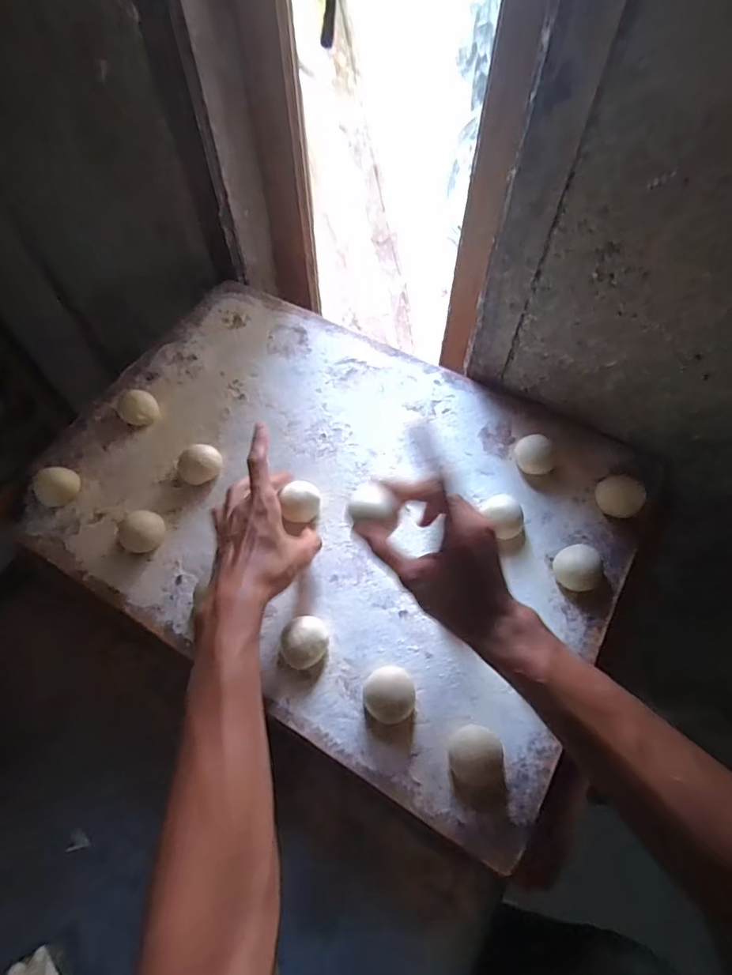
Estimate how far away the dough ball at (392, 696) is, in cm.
43.3
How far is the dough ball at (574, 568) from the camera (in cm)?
47.4
